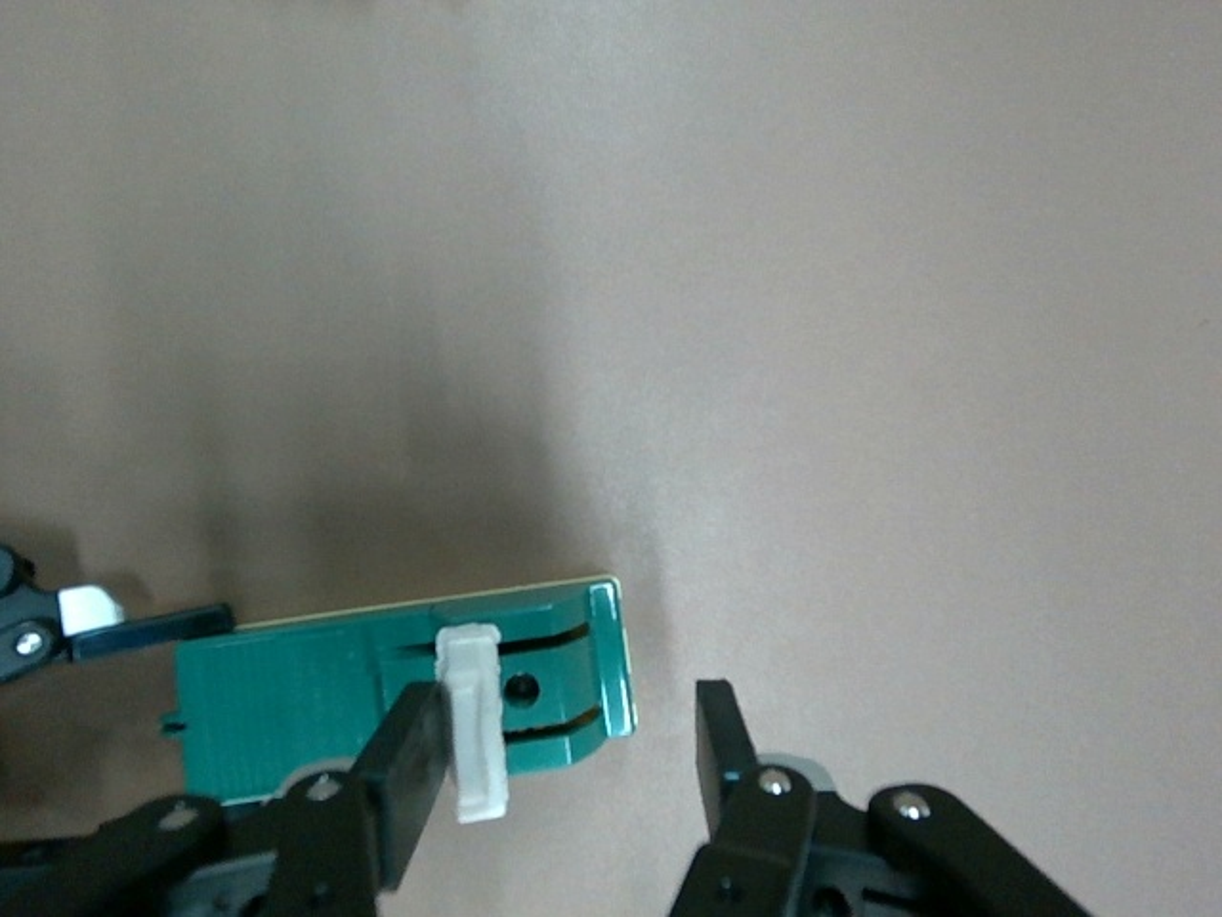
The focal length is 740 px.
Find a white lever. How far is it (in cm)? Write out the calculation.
Pixel: (472, 738)
Opposite edges: (465, 625), (478, 822)
Apparent size = sqrt((478 - 465)^2 + (822 - 625)^2) = 197 px
Real size ≈ 3.9 cm
Distance = focal length * real size / apparent size = 740 * 3.9 / 197 = 14.6 cm
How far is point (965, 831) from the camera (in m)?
0.102
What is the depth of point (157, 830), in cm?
10.5
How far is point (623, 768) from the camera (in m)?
0.230
